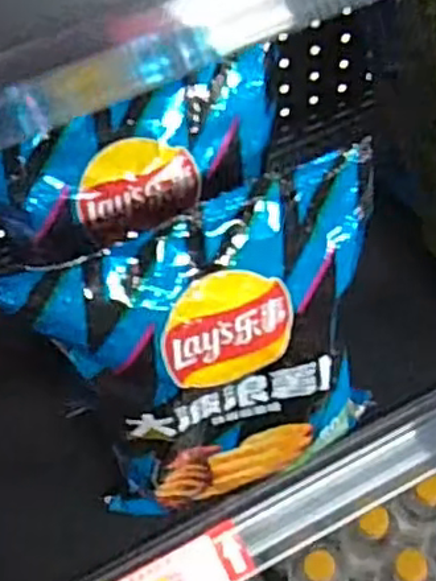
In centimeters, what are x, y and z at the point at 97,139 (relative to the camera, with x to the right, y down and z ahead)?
(-5.5, -7.0, 38.7)

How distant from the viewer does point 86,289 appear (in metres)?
0.330

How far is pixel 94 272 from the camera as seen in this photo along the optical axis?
1.079 ft

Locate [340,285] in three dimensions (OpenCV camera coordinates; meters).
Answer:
(0.056, -0.002, 0.371)

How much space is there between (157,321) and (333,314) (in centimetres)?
8.7

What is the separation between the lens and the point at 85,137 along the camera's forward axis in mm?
386

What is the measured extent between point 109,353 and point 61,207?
0.084m

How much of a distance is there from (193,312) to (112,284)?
0.117 feet

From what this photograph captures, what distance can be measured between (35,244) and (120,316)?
76mm

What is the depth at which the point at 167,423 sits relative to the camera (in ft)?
1.229

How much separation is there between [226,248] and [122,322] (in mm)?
52

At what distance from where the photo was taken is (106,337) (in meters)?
0.336

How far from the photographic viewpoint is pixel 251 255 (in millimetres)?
347

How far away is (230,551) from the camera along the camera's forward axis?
1.556 feet

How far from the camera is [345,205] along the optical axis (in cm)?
36.0

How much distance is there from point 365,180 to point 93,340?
14.0 cm

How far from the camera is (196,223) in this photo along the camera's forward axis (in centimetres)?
33.6

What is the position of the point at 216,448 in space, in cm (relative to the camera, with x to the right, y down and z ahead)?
(-0.1, 7.9, 41.2)
